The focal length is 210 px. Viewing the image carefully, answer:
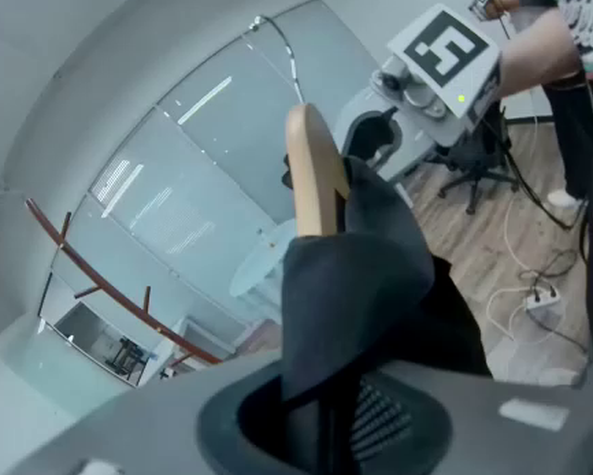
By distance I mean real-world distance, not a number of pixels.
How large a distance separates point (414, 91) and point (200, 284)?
2.371 m

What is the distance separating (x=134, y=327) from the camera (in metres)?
2.022

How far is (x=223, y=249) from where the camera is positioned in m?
2.117

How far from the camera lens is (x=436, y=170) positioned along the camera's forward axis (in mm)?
1945

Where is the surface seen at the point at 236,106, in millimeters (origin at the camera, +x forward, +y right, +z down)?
(1839, -606, -1294)

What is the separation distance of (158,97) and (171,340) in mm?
2175

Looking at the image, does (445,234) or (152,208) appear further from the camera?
(152,208)

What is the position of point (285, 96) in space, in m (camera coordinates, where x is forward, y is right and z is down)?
(1.919, -0.132, -1.454)

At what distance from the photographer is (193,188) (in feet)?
6.311

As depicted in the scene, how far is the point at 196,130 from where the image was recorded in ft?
5.934

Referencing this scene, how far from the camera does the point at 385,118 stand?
0.179m

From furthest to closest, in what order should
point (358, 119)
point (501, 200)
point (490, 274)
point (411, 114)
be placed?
point (501, 200) → point (490, 274) → point (358, 119) → point (411, 114)

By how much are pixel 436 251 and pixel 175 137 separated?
247.4 centimetres

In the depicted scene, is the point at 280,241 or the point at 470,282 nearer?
the point at 470,282

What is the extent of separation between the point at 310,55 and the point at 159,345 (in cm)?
364.0

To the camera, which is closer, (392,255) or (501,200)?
(392,255)

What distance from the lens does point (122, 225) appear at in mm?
1804

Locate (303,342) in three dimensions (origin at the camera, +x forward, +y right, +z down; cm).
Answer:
(7.8, 0.2, 4.3)

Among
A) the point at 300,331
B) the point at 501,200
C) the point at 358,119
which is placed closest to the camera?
the point at 300,331

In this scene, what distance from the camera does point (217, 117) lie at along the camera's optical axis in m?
1.822

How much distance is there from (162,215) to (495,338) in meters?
2.697

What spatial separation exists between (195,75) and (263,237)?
1759 millimetres

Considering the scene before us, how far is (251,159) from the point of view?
199.7 centimetres
